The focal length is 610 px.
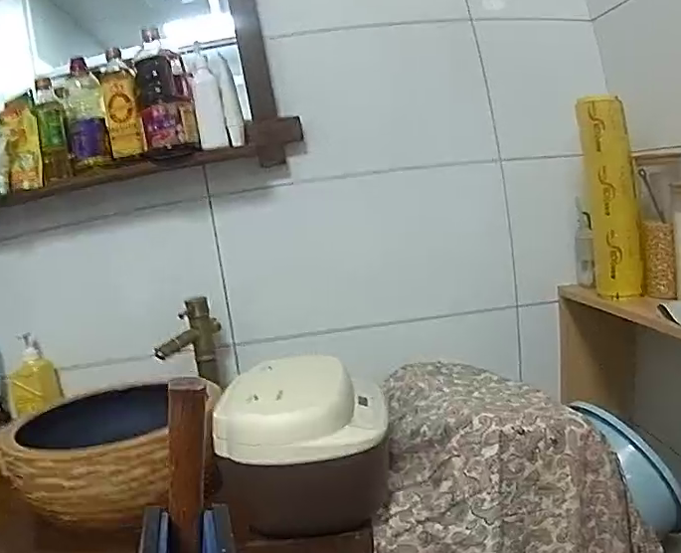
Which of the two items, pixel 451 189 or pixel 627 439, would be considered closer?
pixel 627 439

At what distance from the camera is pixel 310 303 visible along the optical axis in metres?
1.202

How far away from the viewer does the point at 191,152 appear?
1060 millimetres

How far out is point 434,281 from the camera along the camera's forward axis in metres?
1.224

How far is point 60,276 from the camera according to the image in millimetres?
1141

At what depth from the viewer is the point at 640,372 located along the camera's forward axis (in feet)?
4.063

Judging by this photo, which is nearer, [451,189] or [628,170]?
[628,170]

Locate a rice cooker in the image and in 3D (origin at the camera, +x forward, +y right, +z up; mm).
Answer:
(297, 425), at (726, -50, -179)

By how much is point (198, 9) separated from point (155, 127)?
0.989ft

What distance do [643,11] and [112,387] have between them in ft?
4.176

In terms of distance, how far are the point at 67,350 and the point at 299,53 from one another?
0.766 meters

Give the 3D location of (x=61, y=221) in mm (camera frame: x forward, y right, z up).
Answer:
(1133, -550, 123)

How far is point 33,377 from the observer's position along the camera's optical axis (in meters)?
1.083

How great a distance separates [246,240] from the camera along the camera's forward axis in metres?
1.177

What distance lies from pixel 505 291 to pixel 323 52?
0.593 m

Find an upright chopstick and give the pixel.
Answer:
(185,455)

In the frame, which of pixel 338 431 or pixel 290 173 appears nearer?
pixel 338 431

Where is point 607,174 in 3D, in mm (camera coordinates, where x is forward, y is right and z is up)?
(1021, 488, 192)

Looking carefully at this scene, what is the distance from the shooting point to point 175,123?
1025 mm
